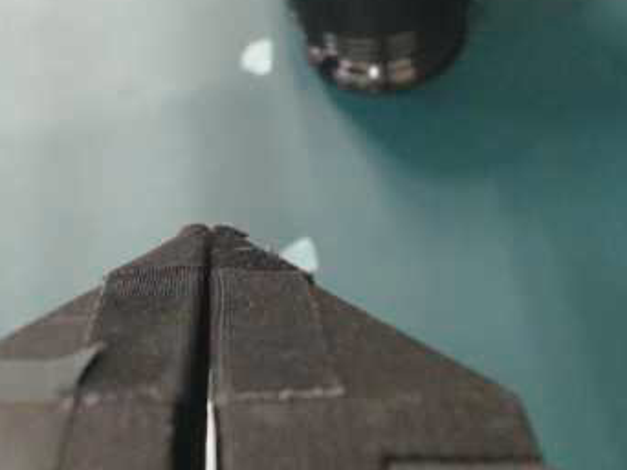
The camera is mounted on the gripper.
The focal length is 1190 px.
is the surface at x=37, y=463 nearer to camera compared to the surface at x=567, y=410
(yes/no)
Yes.

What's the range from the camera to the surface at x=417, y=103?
44.8 cm.

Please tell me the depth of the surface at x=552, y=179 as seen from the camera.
41.9 cm.

